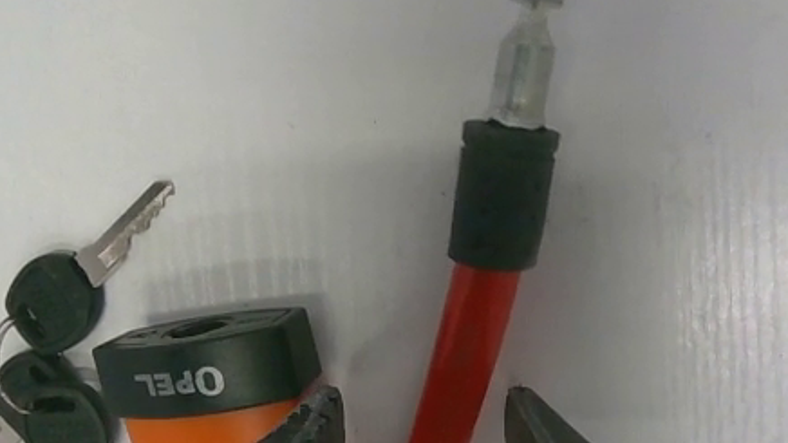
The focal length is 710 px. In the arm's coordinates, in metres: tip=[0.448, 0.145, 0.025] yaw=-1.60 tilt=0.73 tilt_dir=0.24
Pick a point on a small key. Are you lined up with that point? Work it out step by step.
Small key: pixel (55, 302)
Spot straight below the gripper: (426, 404)
Gap right in the picture ≈ -0.091 m
Gap up in the picture ≈ 0.018 m
Picture right, in the arm's axes = (cos(yaw), sin(yaw)) = (cos(-1.60), sin(-1.60)) = (-0.029, -1.000)
Picture up, in the arm's axes = (-sin(yaw), cos(yaw)) = (1.000, -0.029)
Move = gap right × picture right + gap up × picture up = -0.091 × (-0.029, -1.000) + 0.018 × (1.000, -0.029) = (0.021, 0.090) m
Goal = tip + move = (0.448, 0.145) + (0.021, 0.090) = (0.469, 0.235) m
Length of the move = √(0.021² + 0.090²) = 0.092 m
Lined up (within 0.02 m)? 0.092 ≥ 0.02, so no
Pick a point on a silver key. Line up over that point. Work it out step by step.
Silver key: pixel (102, 257)
Spot straight below the gripper: (426, 404)
Gap right in the picture ≈ -0.080 m
Gap up in the picture ≈ 0.029 m
Picture right, in the arm's axes = (cos(yaw), sin(yaw)) = (cos(-1.60), sin(-1.60)) = (-0.029, -1.000)
Picture up, in the arm's axes = (-sin(yaw), cos(yaw)) = (1.000, -0.029)
Move = gap right × picture right + gap up × picture up = -0.080 × (-0.029, -1.000) + 0.029 × (1.000, -0.029) = (0.031, 0.079) m
Goal = tip + move = (0.448, 0.145) + (0.031, 0.079) = (0.479, 0.224) m
Length of the move = √(0.031² + 0.079²) = 0.085 m
Lined up already (within 0.02 m)? 0.085 ≥ 0.02, so no
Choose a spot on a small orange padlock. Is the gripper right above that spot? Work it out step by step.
Small orange padlock: pixel (199, 387)
Spot straight below the gripper: (426, 404)
Gap right in the picture ≈ -0.043 m
Gap up in the picture ≈ 0.005 m
Picture right, in the arm's axes = (cos(yaw), sin(yaw)) = (cos(-1.60), sin(-1.60)) = (-0.029, -1.000)
Picture up, in the arm's axes = (-sin(yaw), cos(yaw)) = (1.000, -0.029)
Move = gap right × picture right + gap up × picture up = -0.043 × (-0.029, -1.000) + 0.005 × (1.000, -0.029) = (0.006, 0.043) m
Goal = tip + move = (0.448, 0.145) + (0.006, 0.043) = (0.454, 0.188) m
Length of the move = √(0.006² + 0.043²) = 0.043 m
Lined up (within 0.02 m)? 0.043 ≥ 0.02, so no
